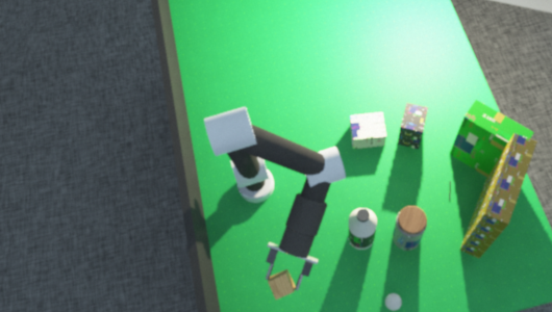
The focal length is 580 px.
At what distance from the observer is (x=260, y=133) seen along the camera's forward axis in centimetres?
110.8

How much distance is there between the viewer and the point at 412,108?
1.515m

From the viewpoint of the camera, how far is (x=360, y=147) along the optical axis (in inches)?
62.93

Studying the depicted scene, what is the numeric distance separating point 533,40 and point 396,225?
1.628 m

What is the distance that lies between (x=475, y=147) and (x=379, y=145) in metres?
0.269

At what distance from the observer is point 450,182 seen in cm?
153.1

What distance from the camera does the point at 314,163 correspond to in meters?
1.197

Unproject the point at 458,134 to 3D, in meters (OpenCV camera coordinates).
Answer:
(0.470, -0.054, 1.448)

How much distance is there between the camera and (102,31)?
281.2 centimetres

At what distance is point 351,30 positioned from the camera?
1.769 meters

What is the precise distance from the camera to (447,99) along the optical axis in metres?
1.636

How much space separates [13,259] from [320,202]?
1.640 meters

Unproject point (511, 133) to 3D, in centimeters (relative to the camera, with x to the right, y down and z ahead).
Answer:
(56.3, -5.2, 133.2)

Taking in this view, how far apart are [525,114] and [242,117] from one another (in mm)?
1755

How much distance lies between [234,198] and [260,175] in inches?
6.51

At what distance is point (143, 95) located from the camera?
2.643m

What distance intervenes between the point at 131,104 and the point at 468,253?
5.584 ft

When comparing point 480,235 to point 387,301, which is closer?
point 480,235

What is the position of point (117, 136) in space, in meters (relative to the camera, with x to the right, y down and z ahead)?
(-0.682, -0.085, 2.570)
